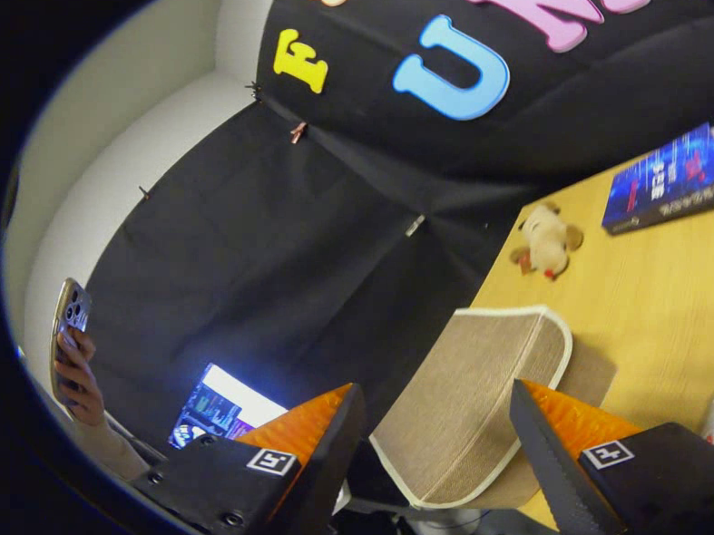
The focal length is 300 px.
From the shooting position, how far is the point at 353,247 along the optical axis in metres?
1.19

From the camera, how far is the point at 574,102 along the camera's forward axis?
0.45 meters

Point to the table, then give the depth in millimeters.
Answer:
(693, 291), 187 millimeters

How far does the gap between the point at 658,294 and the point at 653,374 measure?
0.14m

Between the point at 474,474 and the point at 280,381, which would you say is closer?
the point at 474,474

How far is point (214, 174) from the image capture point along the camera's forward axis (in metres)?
1.32

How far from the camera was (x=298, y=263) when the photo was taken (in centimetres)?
117.4

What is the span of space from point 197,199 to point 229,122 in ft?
1.92

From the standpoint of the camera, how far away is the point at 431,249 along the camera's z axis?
1179 millimetres

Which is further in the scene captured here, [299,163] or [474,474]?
[299,163]

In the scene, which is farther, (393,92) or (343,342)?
(343,342)

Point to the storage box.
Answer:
(468, 400)

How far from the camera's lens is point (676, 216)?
26.2 cm

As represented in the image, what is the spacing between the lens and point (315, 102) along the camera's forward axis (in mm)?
1147

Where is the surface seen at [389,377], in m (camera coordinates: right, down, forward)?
(0.104, 0.479, 1.060)

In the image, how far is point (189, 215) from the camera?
125.0 cm

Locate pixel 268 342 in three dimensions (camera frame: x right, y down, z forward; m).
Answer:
(-0.358, 0.326, 1.105)

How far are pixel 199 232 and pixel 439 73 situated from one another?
1.18 meters

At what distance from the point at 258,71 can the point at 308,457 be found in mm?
1800
